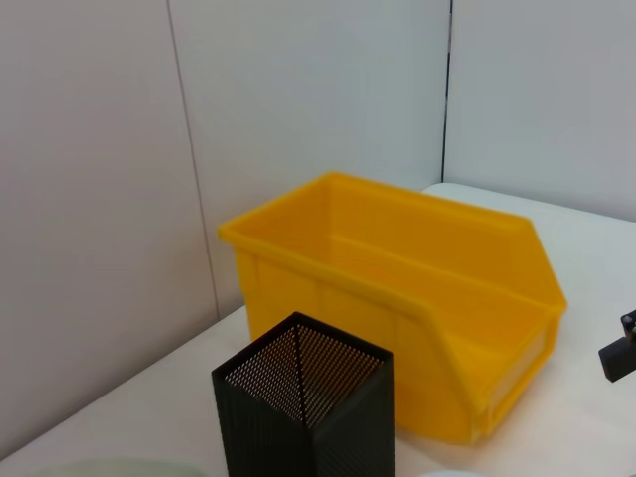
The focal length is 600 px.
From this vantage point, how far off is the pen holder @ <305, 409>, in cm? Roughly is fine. about 40 centimeters
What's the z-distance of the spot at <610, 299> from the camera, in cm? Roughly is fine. about 56 centimeters
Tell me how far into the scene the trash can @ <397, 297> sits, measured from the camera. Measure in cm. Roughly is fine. about 36 centimeters
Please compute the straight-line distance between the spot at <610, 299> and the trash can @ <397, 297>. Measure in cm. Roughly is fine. about 30 centimeters
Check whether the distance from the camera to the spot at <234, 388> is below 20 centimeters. nope
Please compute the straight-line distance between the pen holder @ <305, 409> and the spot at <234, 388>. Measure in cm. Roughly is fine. about 10 centimeters
